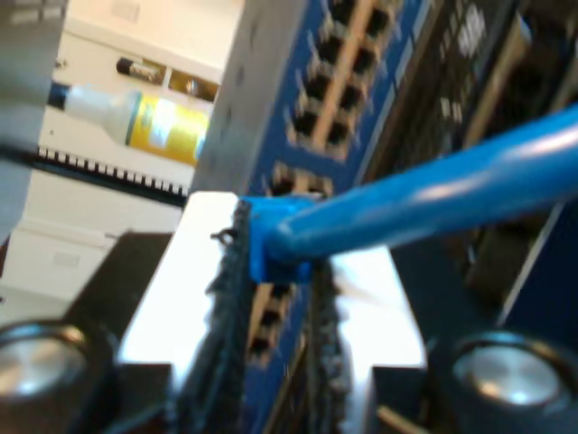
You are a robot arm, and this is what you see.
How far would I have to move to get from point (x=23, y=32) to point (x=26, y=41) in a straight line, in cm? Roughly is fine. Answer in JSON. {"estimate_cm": 2}
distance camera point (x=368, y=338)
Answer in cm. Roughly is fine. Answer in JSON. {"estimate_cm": 7}
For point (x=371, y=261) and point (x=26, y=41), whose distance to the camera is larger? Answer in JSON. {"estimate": "point (x=26, y=41)"}
